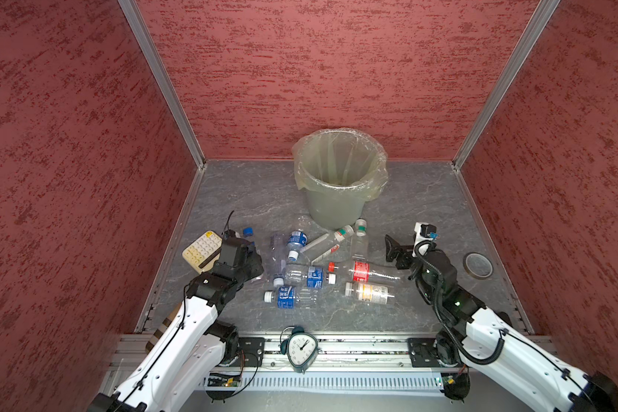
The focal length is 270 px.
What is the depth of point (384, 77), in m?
0.950
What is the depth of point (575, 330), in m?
0.706
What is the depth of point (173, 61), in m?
0.922
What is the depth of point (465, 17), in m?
0.800
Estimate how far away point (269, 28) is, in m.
0.826
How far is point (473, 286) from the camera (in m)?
0.882
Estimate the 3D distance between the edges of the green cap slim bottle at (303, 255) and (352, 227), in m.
0.200
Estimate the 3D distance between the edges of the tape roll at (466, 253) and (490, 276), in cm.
9.7
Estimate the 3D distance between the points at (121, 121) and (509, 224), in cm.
128.8
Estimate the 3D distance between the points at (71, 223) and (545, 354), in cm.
100.8
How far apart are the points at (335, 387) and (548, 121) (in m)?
0.960
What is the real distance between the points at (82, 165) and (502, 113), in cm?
130.1
